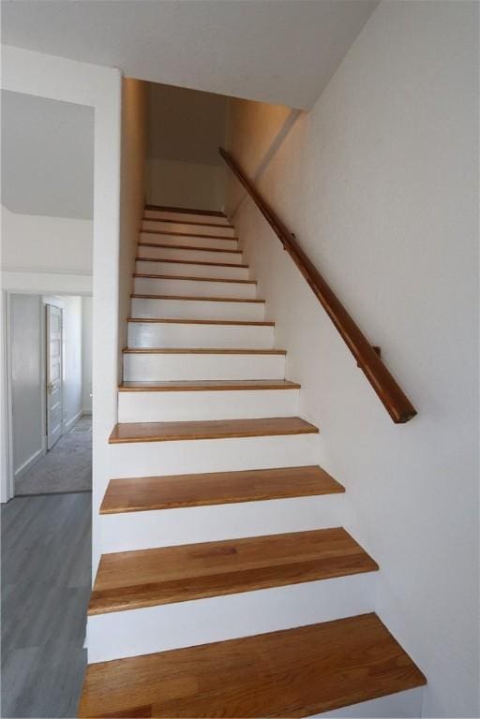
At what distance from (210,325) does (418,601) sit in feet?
5.65

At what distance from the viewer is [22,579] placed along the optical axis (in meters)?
2.09

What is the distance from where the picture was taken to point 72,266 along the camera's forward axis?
293 centimetres

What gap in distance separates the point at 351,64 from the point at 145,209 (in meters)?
2.74

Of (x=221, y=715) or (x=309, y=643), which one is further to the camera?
(x=309, y=643)

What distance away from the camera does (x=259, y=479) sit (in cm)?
149

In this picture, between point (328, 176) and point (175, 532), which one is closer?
point (175, 532)

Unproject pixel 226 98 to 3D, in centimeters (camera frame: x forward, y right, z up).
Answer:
(446, -18, 343)

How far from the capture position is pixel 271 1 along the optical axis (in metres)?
1.21

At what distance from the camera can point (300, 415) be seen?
1.87m

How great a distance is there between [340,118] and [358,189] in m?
0.43

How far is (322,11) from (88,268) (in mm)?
2389

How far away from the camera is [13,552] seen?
236 centimetres

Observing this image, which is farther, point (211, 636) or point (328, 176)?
point (328, 176)

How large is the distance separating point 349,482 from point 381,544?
25cm

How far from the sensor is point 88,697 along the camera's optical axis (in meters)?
0.91

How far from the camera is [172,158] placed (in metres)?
4.92

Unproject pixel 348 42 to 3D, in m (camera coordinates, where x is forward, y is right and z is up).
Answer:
(1.40, 0.45, 1.31)

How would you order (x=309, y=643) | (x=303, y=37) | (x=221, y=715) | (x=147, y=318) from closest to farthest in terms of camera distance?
(x=221, y=715) < (x=309, y=643) < (x=303, y=37) < (x=147, y=318)

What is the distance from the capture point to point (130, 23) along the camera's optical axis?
4.25 ft

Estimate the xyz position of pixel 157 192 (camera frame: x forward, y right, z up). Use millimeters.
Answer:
(4891, -1194, 2409)

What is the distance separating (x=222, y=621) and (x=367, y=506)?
0.63 m

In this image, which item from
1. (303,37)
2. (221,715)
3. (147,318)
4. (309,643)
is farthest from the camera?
(147,318)
